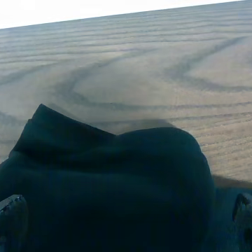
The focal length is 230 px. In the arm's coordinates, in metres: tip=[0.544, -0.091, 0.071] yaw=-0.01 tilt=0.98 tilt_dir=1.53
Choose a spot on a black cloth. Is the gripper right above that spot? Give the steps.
Black cloth: pixel (111, 168)
Spot straight below the gripper: (121, 226)
Gap right in the picture ~ -0.008 m
Gap up in the picture ~ 0.041 m
Picture right, in the arm's axes = (cos(yaw), sin(yaw)) = (cos(-0.01), sin(-0.01)) = (1.000, -0.010)
Picture up, in the arm's axes = (-sin(yaw), cos(yaw)) = (0.010, 1.000)
Move = gap right * picture right + gap up * picture up = -0.008 * (1.000, -0.010) + 0.041 * (0.010, 1.000) = (-0.008, 0.041) m
Target = tip + move = (0.544, -0.091) + (-0.008, 0.041) = (0.536, -0.050) m
Distance to move = sqrt((-0.008)**2 + 0.041**2) = 0.042 m
Lined up (within 0.02 m)? 0.042 >= 0.02, so no
